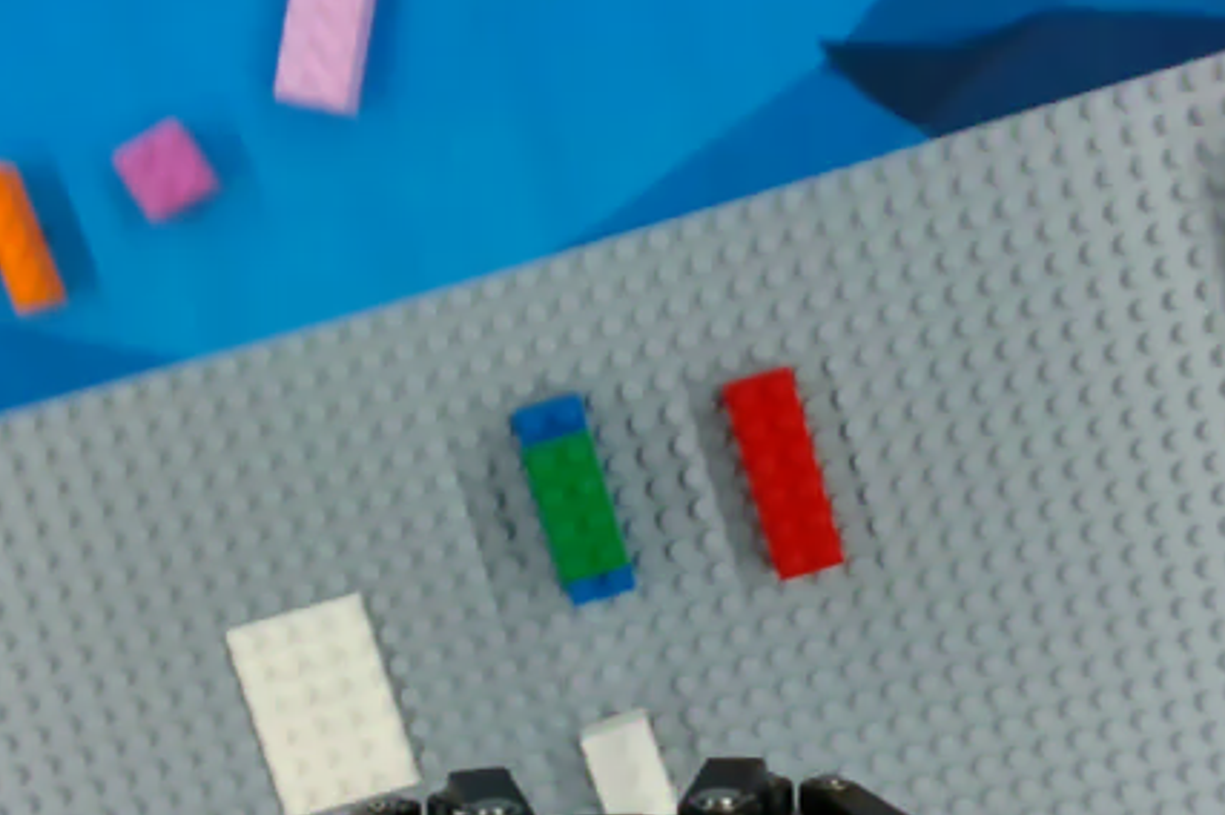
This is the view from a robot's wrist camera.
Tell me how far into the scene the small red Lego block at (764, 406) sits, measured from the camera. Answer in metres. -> It's 0.299 m away.
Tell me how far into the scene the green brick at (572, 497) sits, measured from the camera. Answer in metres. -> It's 0.292 m away.
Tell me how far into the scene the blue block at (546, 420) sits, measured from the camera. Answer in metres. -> It's 0.298 m away.
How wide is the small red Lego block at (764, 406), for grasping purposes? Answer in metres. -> 0.016 m or so.
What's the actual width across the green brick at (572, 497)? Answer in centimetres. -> Around 1.6 cm across.
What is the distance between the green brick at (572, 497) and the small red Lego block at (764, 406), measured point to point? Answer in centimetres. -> Roughly 4.9 cm in a straight line.
